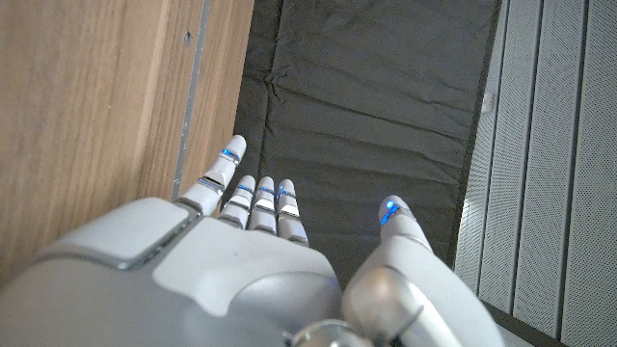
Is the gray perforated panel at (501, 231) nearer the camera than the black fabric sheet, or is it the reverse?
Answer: The black fabric sheet.
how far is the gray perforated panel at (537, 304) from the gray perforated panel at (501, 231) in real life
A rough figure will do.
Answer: 359 millimetres.
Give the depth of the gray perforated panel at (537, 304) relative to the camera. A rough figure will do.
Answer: 1092 millimetres.
